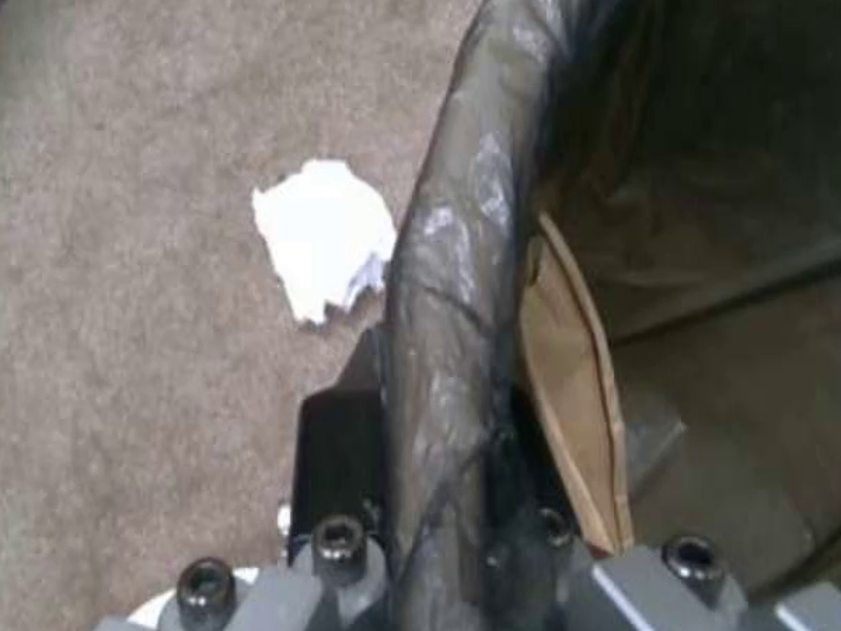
width of the white tissue wad at <324, 222>?
[A] 91 mm
[B] 55 mm
Answer: A
